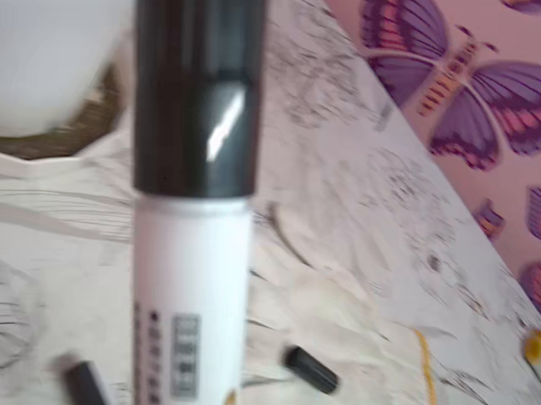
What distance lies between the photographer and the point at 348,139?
476mm

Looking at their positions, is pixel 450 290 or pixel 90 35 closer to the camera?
pixel 90 35

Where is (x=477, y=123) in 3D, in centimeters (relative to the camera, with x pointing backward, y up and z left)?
(-63.1, 9.1, -25.4)

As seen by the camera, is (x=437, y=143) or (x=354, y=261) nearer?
(x=354, y=261)

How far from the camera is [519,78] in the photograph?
602mm

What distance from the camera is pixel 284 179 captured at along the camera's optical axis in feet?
1.18

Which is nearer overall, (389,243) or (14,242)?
(14,242)

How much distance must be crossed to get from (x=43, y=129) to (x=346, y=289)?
232 mm

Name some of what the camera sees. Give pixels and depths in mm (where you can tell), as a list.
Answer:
- white pen (187,341): 43 mm
- black cap (196,50)

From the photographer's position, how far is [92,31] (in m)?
0.18

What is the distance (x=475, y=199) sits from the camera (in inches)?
25.57

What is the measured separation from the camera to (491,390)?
41.5 centimetres

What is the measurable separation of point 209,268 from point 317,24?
0.58 m

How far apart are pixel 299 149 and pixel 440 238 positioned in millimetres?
206

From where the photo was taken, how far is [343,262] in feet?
1.17

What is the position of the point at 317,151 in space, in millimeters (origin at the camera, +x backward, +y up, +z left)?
(-420, 43, -39)

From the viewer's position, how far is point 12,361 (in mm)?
151

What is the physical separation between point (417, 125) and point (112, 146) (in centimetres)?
51.4
